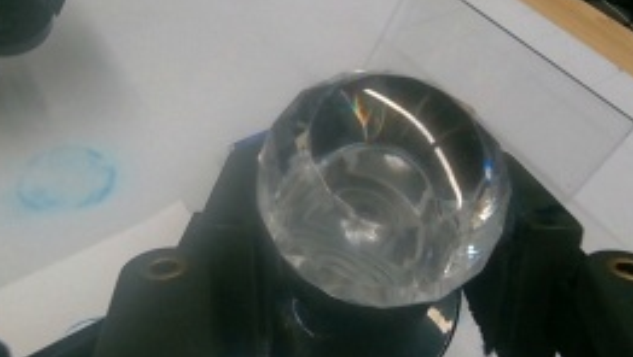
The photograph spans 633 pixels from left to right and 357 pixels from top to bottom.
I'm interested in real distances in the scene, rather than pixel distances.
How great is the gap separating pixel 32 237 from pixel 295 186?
21.4 cm

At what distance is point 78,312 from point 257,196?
0.18 m

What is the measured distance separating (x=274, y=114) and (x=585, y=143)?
0.18 m

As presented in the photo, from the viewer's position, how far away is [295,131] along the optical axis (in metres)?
0.09

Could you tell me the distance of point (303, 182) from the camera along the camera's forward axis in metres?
0.09

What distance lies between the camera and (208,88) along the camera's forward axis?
33.5 cm

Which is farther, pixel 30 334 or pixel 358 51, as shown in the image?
pixel 358 51

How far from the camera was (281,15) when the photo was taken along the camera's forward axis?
1.298ft

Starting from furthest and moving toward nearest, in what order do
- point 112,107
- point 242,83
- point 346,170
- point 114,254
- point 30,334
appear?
point 242,83, point 112,107, point 114,254, point 30,334, point 346,170

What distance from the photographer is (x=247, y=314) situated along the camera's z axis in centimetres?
8.3

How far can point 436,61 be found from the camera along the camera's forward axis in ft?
0.92

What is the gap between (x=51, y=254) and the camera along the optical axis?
0.25 meters

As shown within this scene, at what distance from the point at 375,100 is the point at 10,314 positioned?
0.685 feet

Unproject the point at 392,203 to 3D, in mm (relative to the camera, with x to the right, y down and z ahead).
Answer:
(13, 4, 89)

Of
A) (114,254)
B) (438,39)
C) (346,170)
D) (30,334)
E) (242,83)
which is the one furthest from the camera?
(242,83)

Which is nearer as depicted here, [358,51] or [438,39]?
[438,39]

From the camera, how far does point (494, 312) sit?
0.09m

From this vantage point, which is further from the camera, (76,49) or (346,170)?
(76,49)

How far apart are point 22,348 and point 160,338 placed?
0.646ft

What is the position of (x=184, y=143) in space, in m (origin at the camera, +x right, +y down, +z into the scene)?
(-0.076, -0.020, 0.303)

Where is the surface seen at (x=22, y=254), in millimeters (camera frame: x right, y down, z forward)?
(-138, 36, 248)

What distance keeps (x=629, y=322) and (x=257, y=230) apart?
0.05 meters

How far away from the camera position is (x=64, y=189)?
0.27m
